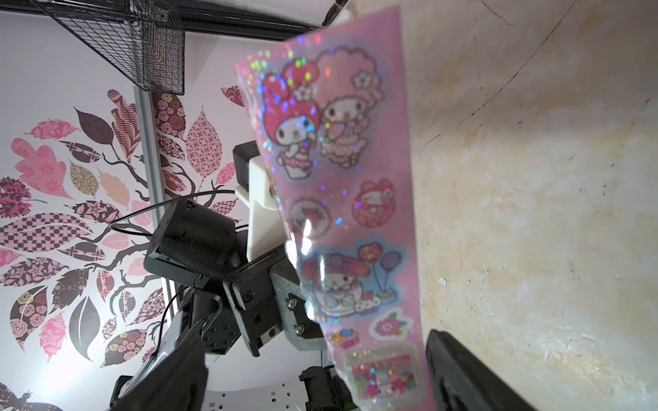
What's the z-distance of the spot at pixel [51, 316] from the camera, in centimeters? 58.1 centimeters, roughly.
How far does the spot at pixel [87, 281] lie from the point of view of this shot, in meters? The depth is 0.597 meters.
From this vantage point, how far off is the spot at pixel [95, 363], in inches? I'd estimate 24.9 inches.
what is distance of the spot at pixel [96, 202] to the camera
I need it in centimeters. That's 58.1 centimeters.
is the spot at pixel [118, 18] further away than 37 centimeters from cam yes
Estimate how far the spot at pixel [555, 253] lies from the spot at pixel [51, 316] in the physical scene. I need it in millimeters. Best guess: 953 millimeters.
